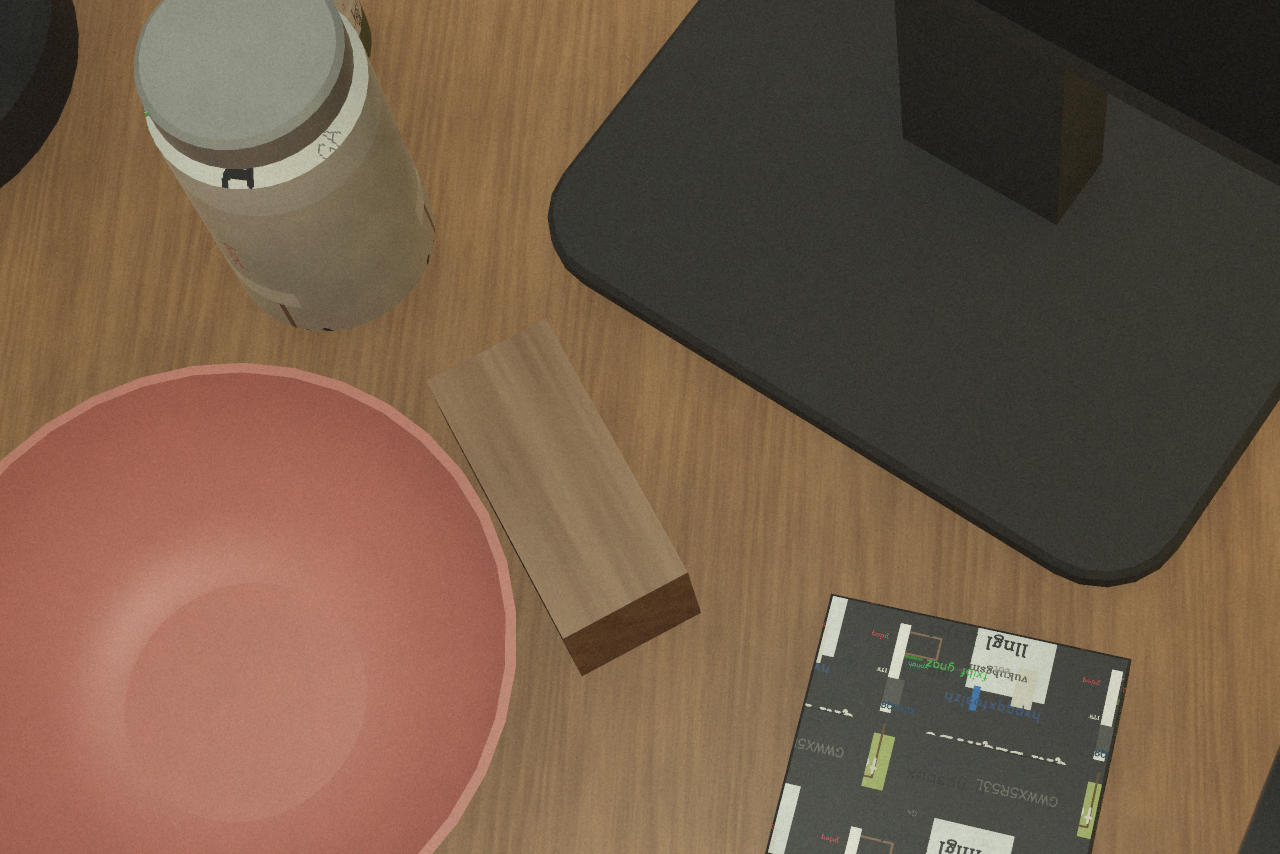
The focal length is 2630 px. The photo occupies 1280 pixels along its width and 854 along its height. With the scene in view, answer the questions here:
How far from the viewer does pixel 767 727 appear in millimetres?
750

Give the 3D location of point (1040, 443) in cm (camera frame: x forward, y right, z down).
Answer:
(76.2, 11.6, 0.5)

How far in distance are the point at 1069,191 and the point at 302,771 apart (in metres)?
0.281

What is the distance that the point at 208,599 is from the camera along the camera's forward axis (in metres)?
0.782

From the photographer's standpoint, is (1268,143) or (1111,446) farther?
(1111,446)

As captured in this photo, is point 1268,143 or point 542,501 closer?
point 1268,143

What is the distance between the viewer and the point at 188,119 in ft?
2.321

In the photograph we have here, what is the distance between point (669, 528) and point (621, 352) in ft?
0.194

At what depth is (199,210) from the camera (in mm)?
754

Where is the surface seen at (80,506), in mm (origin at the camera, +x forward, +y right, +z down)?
(774, -164, 23)

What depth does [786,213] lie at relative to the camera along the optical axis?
0.799m

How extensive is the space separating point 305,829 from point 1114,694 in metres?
0.231

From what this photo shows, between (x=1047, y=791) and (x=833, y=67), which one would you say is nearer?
(x=1047, y=791)

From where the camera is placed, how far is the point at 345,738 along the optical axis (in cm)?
76.0

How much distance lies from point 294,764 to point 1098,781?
22.9 cm

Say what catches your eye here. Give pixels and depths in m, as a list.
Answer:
- block [565,497]: 0.745 m

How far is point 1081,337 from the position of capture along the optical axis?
0.773 m

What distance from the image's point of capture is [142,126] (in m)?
0.850
